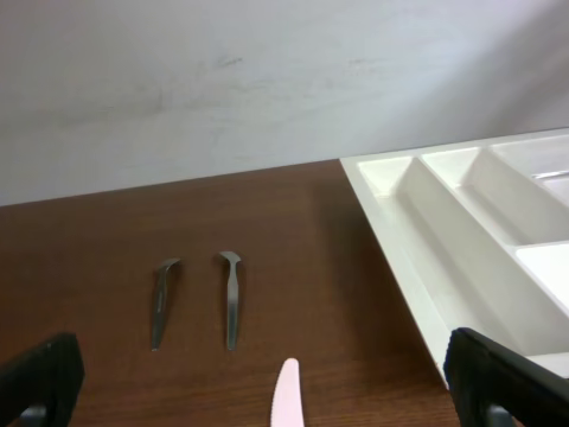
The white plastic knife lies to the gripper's right.
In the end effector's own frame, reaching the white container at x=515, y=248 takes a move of 0.200 metres right, 0.087 metres down and 0.194 metres forward.
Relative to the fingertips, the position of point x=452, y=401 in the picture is lower.
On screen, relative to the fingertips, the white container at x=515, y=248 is higher.
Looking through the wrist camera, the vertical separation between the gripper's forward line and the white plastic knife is 0.162 metres down.
